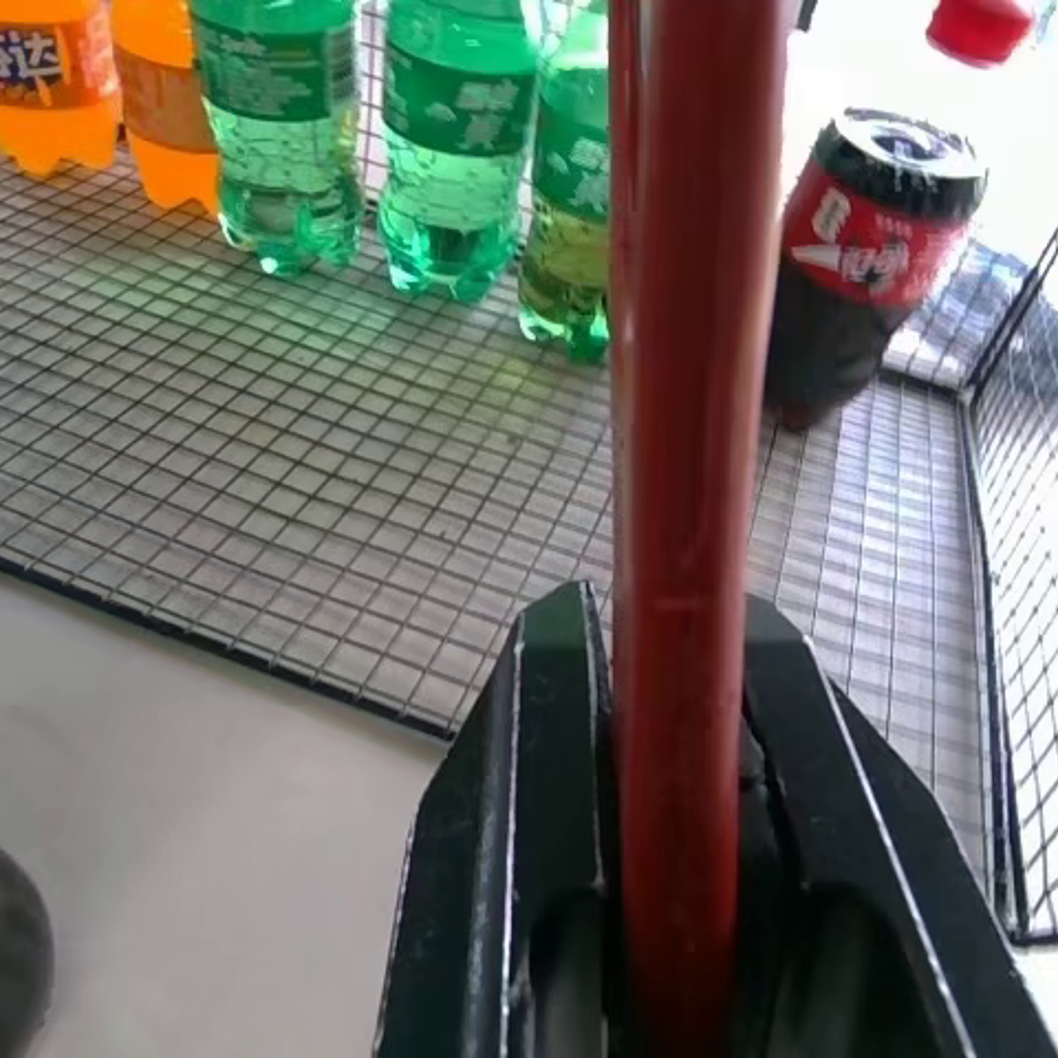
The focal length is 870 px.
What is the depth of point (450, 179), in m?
0.326
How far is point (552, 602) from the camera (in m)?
0.083
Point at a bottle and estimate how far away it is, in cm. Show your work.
Location: (276, 60)
Edge pixels: (217, 138), (356, 132)
Size in the image = √((356 - 217)² + (138 - 132)²) = 139 px
True size ≈ 5.2 cm
Distance = focal length × true size / size in the image = 870 × 5.2 / 139 = 32.5 cm
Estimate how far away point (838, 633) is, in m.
0.280
